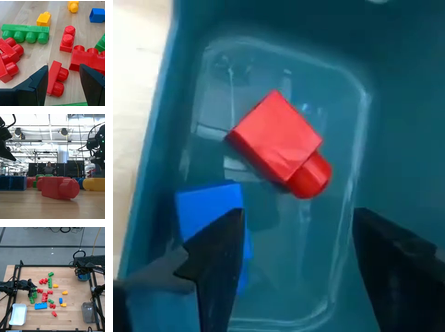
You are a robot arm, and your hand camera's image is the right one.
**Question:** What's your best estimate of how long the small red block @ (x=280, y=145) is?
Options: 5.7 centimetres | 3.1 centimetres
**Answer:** 5.7 centimetres

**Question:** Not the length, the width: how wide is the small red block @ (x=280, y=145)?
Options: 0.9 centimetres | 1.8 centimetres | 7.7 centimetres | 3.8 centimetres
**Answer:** 3.8 centimetres

